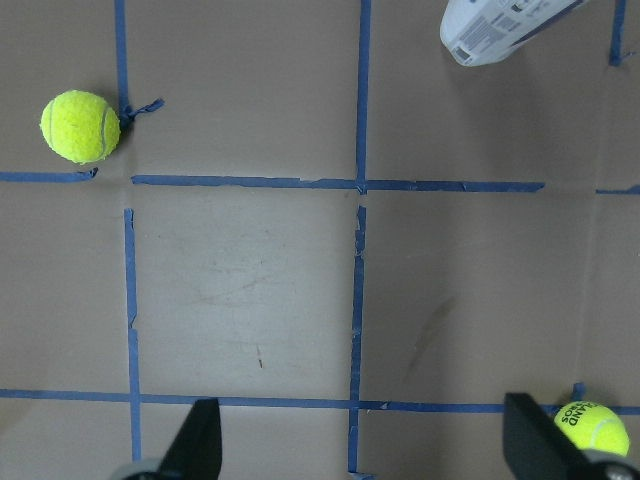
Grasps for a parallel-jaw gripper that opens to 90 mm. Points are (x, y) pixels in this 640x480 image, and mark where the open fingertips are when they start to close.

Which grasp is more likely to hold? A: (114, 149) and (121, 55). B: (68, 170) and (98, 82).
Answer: B

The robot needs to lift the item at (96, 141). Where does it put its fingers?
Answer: [[81, 173], [89, 81]]

